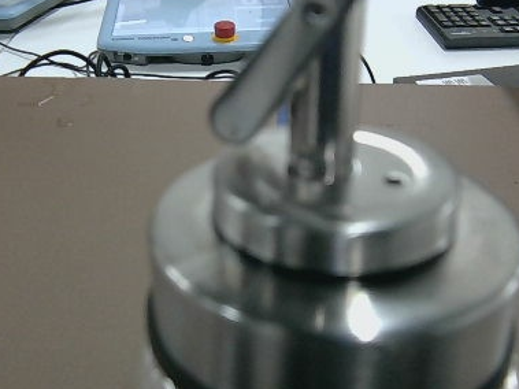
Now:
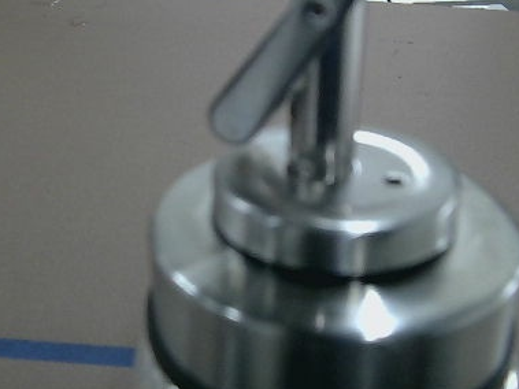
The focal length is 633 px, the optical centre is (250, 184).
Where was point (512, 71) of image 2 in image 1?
[492, 150]
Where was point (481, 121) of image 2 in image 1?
hidden
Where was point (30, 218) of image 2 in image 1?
[15, 339]
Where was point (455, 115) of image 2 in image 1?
hidden
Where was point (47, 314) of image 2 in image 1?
out of view
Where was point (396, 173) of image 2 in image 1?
moved
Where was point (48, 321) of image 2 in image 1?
out of view
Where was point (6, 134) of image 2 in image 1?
out of view
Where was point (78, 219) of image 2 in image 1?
[63, 338]
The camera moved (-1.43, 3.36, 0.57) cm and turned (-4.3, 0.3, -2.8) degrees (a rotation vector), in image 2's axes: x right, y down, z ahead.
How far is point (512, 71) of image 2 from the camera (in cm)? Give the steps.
Match in image 1: (492, 150)
Lens distortion: small
Corrected for the turn = (492, 150) rotated by (4.3, -0.3, 2.8) degrees = (492, 114)
Disparity in y = 114 - 71 = 43 px
Pixels from centre = 114 - 184 = -70 px
Depth = (focal length * move down - pixels from centre * move ahead) / disparity = (633 * 3.36 - (-70) * 0.57) / 43 = (2126.88 - (-39.9)) / 43 = 2166.78 / 43 = 50.4 cm
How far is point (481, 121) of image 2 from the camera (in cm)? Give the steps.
Match in image 1: hidden, so can't triangulate
Depth by eye ~ 44.4 cm
